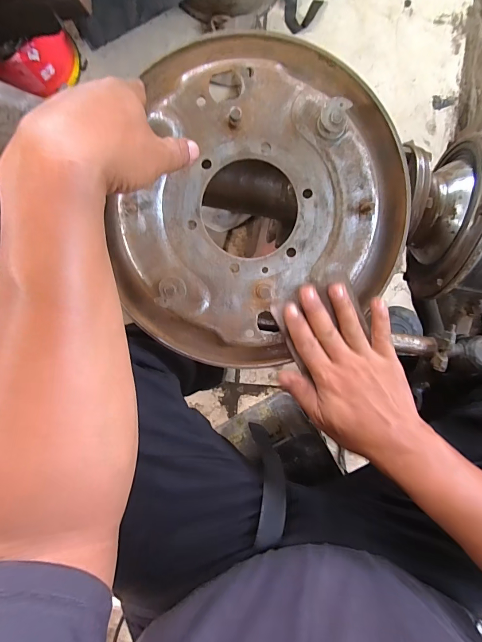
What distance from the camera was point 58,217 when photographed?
17.5 centimetres

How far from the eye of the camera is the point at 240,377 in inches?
28.21

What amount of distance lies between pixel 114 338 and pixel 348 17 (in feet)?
2.588

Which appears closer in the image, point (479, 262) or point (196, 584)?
point (196, 584)

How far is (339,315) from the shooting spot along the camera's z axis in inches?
13.14

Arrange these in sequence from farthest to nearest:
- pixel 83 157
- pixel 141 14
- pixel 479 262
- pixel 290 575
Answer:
1. pixel 141 14
2. pixel 479 262
3. pixel 290 575
4. pixel 83 157

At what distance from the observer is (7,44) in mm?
506

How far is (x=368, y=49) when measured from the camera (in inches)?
26.02

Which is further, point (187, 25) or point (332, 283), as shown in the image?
point (187, 25)

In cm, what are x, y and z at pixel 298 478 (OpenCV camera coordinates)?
(8.3, 22.9, 49.9)

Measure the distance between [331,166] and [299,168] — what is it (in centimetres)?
3.0

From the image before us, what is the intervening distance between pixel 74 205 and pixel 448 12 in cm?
86.4

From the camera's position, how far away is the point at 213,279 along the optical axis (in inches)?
13.23

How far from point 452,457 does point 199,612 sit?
22.5cm

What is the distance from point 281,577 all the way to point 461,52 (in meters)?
0.918

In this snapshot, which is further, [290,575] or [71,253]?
[290,575]

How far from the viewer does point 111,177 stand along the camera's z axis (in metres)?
0.195

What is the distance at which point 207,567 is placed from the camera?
0.284 m

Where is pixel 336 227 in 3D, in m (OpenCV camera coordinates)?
(0.093, -0.091, 0.334)

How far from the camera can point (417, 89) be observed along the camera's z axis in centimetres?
67.7

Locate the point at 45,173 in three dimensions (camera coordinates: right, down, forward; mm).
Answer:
(-94, -71, 165)

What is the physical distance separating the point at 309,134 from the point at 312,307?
0.529 ft

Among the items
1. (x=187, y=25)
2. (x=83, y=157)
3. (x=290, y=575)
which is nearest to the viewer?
(x=83, y=157)
